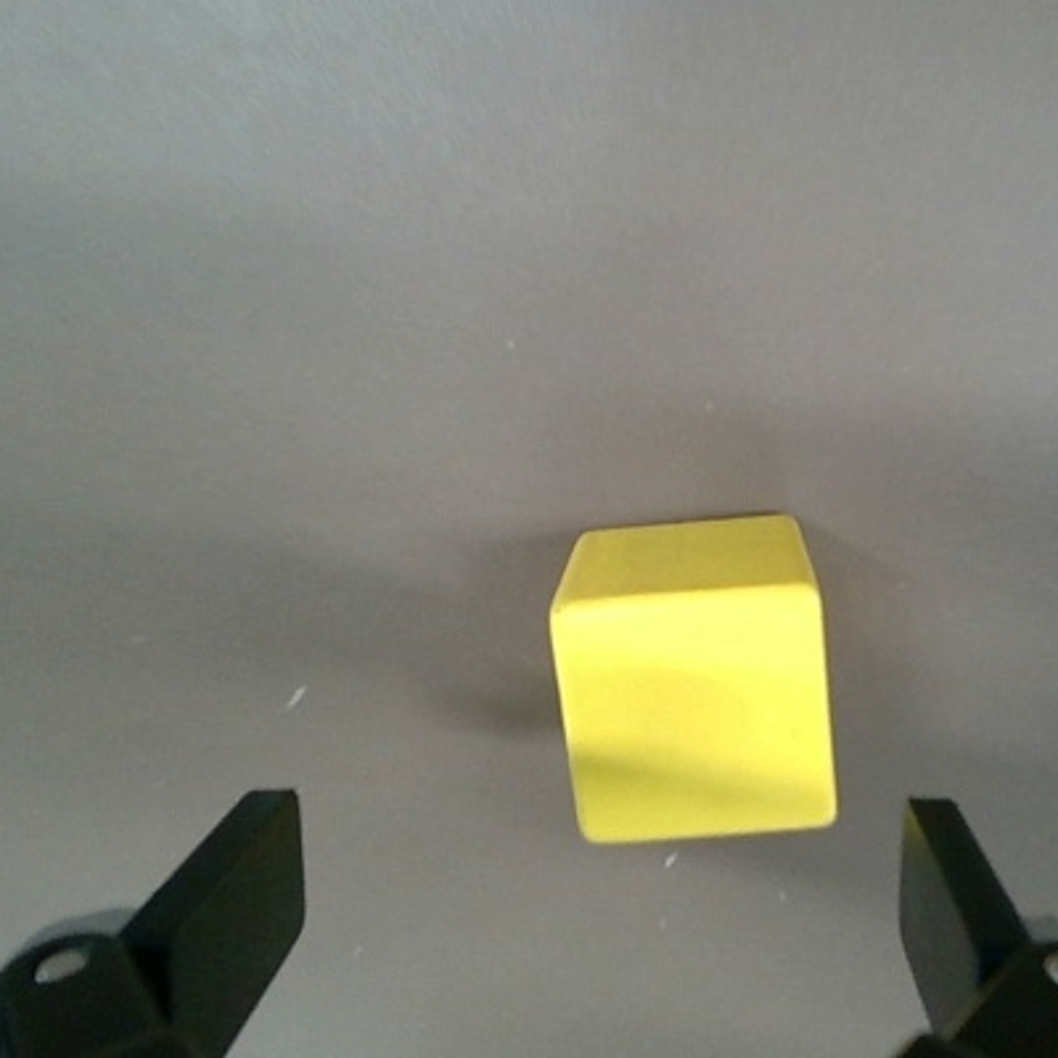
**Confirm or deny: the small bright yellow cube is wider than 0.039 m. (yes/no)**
Yes

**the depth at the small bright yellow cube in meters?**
0.189 m

